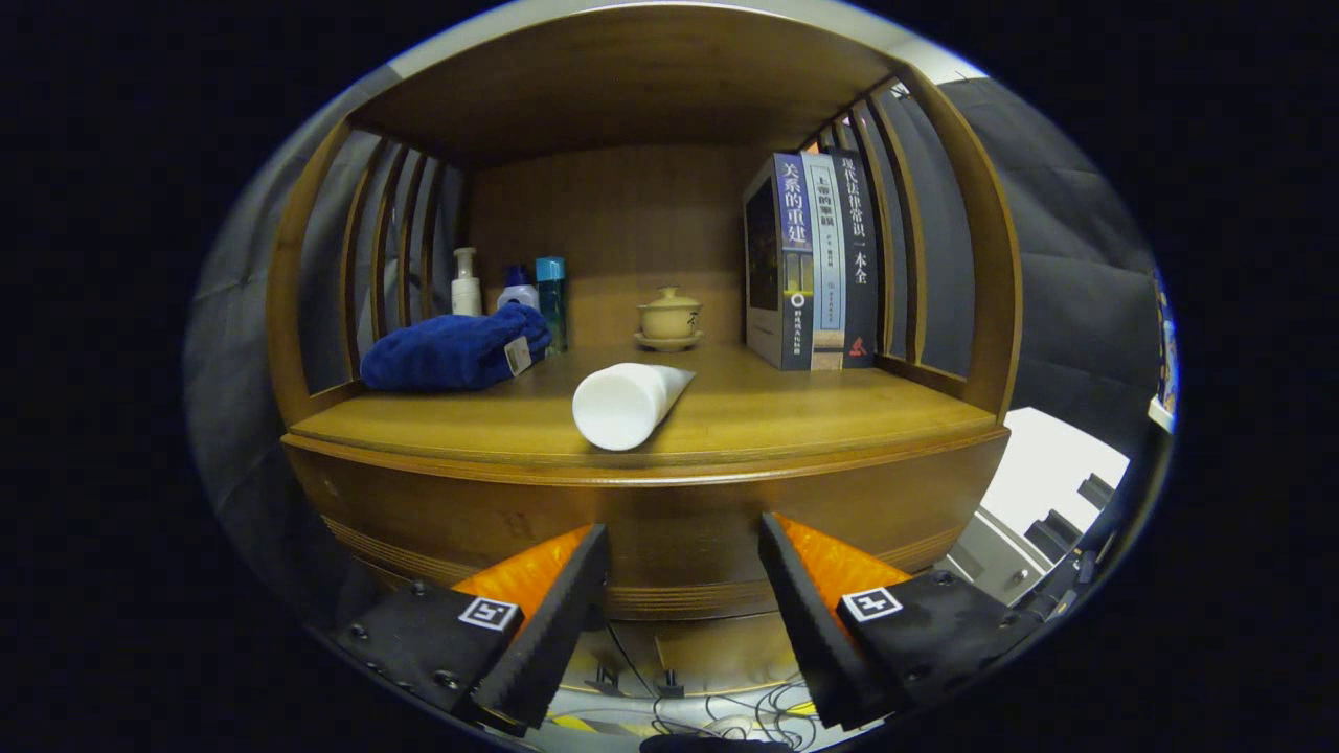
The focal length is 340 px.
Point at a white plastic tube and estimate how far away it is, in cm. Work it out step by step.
Pixel: (628, 403)
Opposite edges: (591, 374), (663, 422)
Size in the image = √((663 - 591)² + (422 - 374)²) = 87 px
Real size ≈ 3.8 cm
Depth = focal length × real size / size in the image = 340 × 3.8 / 87 = 14.9 cm
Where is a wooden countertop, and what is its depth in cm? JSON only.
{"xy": [837, 414], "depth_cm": 18.9}
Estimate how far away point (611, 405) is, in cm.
14.1
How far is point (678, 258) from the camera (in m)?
0.472
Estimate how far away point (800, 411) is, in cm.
19.7
